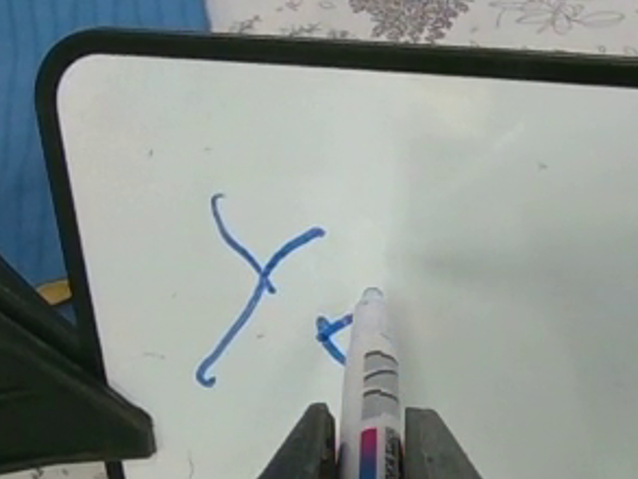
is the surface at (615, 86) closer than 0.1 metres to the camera no
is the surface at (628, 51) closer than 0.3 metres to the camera no
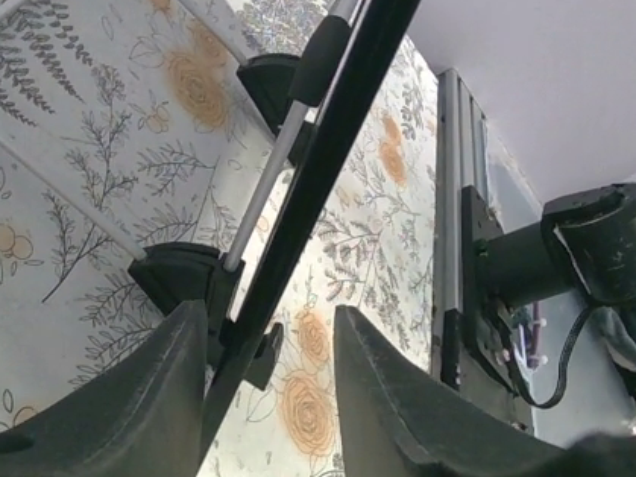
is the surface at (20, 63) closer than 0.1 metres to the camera no
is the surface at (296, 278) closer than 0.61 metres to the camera yes
